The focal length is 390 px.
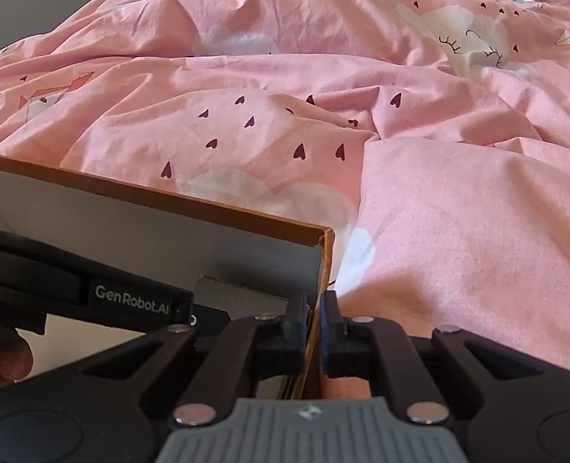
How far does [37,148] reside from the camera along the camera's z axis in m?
0.354

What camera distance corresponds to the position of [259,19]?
1.526 feet

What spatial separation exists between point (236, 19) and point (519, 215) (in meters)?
0.441

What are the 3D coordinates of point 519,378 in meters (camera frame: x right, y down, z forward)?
(0.045, 0.029, 0.064)

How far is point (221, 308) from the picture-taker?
0.754 feet

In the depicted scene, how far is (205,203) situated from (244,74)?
0.314m

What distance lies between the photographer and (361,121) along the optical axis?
1.226 ft

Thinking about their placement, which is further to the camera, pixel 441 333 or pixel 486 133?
pixel 486 133

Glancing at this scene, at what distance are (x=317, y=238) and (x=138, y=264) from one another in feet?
0.463

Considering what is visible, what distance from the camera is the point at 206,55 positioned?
1.700 ft

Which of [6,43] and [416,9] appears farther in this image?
[6,43]

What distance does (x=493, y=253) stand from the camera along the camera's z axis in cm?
17.8

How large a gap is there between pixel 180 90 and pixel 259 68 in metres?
0.099

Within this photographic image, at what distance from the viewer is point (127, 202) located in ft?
0.712

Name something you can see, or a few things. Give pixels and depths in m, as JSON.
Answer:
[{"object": "block", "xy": [240, 296], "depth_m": 0.235}, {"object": "pink duvet", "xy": [478, 165], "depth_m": 0.225}]

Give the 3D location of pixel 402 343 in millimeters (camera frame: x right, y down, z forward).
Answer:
(25, 25, 82)

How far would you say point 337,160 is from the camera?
328mm

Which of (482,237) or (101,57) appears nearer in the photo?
(482,237)
